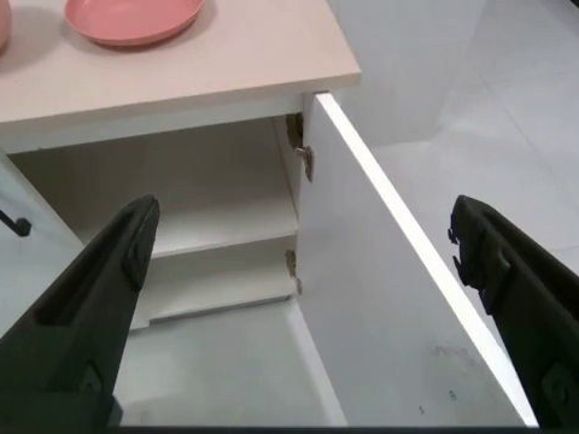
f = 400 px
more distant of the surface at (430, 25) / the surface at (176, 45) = the surface at (430, 25)
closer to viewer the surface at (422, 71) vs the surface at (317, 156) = the surface at (317, 156)
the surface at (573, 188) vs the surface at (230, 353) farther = the surface at (573, 188)
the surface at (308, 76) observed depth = 40.6 cm
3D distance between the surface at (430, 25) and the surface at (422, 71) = 14.4 cm
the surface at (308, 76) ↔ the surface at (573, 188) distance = 131.4 cm
